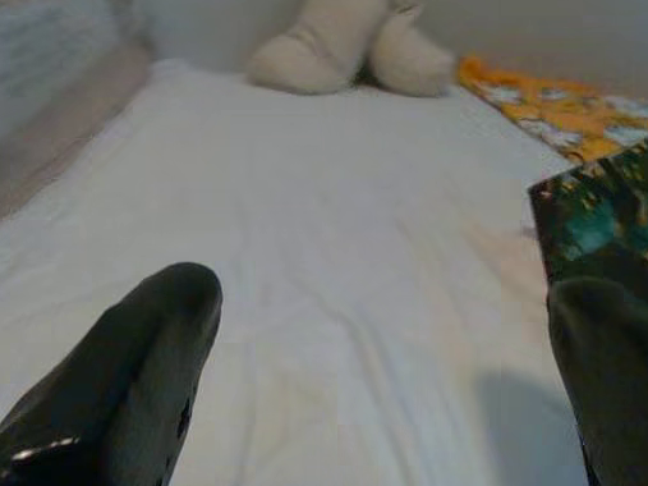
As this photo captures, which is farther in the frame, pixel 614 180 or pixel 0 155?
pixel 0 155

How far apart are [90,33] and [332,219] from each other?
0.610m

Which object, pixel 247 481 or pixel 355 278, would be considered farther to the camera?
pixel 355 278

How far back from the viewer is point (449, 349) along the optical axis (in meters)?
0.444

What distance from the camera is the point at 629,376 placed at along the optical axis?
0.243 feet

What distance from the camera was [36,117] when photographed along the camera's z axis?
0.709 metres

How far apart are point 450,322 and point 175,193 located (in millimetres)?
384

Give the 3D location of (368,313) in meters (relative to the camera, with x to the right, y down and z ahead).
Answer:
(0.041, 0.065, 0.477)

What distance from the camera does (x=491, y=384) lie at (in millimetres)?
412

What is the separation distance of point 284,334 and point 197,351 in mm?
352

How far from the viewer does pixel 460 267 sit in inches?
22.29

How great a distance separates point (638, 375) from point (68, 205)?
64.6 centimetres

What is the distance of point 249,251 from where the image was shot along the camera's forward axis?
1.837 ft

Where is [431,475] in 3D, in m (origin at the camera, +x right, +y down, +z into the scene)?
(0.070, 0.150, 0.337)

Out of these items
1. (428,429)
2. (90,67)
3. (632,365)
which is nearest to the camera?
(632,365)

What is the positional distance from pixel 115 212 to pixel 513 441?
481 mm

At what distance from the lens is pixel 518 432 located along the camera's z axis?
37.3 cm

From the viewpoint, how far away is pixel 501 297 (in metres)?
0.522

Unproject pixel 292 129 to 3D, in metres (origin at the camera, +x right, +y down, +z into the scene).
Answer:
(-0.055, -0.198, 0.918)

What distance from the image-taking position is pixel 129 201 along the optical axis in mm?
638

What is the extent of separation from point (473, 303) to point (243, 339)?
0.227m

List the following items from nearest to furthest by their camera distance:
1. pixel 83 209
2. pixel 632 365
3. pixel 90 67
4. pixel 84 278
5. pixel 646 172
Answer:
pixel 632 365, pixel 646 172, pixel 84 278, pixel 83 209, pixel 90 67
